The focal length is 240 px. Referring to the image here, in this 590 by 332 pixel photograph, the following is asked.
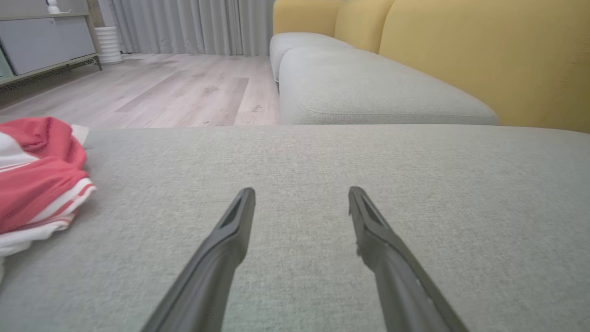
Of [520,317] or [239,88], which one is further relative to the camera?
[239,88]

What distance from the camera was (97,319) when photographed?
0.412 feet

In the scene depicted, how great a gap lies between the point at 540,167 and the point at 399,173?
0.19 meters

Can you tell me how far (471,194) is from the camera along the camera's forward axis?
0.708 feet

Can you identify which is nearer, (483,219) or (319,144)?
(483,219)

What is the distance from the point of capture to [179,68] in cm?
248.4

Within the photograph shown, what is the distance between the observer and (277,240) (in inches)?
6.71

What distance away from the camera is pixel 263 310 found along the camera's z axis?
0.431 ft

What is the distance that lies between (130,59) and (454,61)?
330.2 cm

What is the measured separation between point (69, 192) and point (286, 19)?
2.77 meters

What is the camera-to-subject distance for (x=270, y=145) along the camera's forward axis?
0.30m

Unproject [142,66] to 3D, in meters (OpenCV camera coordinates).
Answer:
(-1.605, -1.050, 2.526)

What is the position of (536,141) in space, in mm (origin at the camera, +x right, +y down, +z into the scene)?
(370, -38, 341)

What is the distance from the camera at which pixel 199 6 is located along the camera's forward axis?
3.04m

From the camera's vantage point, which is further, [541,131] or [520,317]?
[541,131]

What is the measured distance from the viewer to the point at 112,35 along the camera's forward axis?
2501mm

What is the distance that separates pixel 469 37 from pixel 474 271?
92.6 cm

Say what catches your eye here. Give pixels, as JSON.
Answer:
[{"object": "cabinet", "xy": [34, 44]}]
